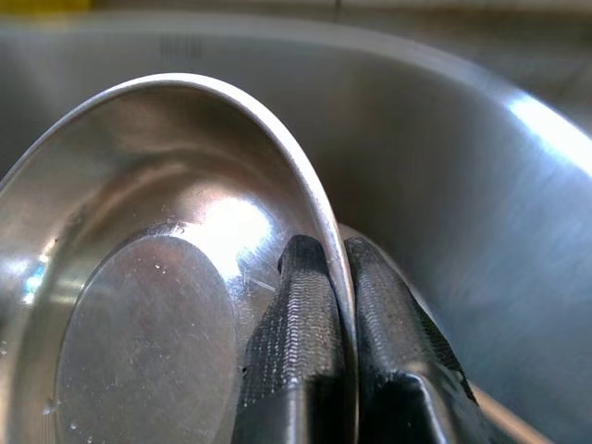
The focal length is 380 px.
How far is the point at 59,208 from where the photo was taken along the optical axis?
17.7 cm

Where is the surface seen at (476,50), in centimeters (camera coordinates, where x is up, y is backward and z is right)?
(12.7, -28.4, 13.7)

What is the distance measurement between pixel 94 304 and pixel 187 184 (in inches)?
2.80

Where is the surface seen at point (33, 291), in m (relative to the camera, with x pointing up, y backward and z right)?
(-0.035, -0.178, -0.126)

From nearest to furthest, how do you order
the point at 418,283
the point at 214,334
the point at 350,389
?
the point at 350,389 < the point at 214,334 < the point at 418,283

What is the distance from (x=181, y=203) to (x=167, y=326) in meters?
0.050

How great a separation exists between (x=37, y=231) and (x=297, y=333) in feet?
0.558

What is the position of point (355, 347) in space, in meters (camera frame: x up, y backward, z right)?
(-0.023, -0.067, 0.011)

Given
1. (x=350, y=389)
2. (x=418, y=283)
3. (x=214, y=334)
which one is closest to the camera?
(x=350, y=389)

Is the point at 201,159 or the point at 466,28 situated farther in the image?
the point at 466,28

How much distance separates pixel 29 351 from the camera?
17.3 centimetres

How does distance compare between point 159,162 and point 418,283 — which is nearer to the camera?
point 159,162

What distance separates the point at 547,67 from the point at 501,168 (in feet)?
0.354

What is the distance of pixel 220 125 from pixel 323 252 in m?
0.066

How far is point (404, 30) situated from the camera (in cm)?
30.1

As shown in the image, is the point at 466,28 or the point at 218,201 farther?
the point at 466,28

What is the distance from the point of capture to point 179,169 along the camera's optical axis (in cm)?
15.6

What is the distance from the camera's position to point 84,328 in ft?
0.548

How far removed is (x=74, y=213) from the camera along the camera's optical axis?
17.9 centimetres

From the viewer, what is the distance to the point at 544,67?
0.886ft

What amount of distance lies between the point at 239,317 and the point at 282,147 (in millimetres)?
63

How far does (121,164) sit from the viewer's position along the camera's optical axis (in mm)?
166

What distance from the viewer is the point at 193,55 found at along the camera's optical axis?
0.283 meters
